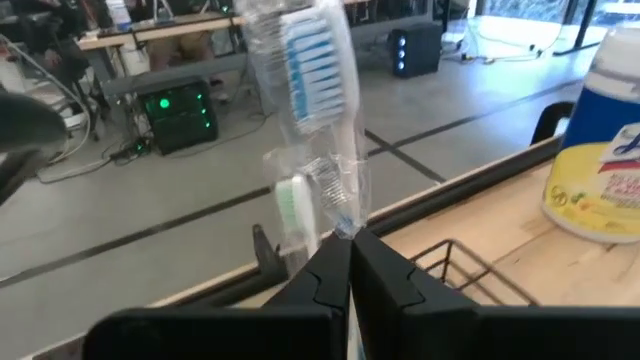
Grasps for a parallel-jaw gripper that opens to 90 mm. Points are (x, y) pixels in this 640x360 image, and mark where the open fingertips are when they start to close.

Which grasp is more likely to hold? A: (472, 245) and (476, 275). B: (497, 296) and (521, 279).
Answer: B

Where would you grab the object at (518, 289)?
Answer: [[479, 276], [496, 263]]

